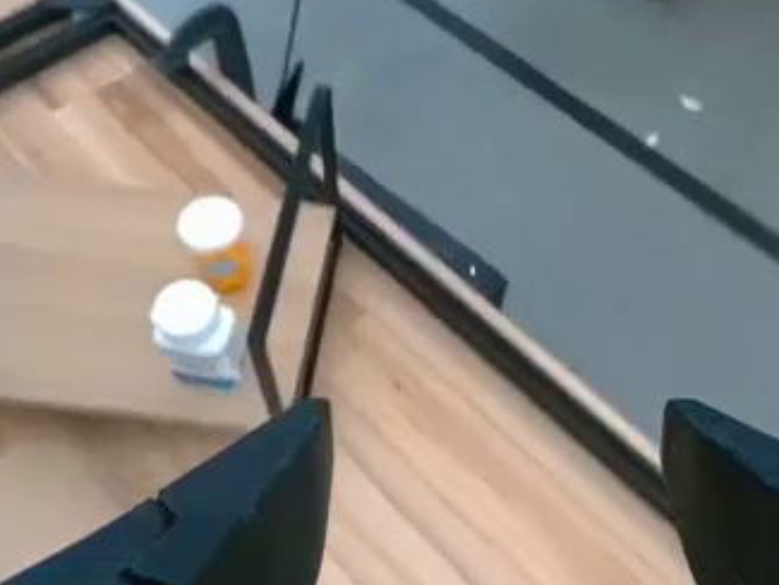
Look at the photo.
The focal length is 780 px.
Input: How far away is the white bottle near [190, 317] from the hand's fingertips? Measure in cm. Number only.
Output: 41
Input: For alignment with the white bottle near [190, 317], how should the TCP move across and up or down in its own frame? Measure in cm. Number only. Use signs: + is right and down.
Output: (-16, 13)
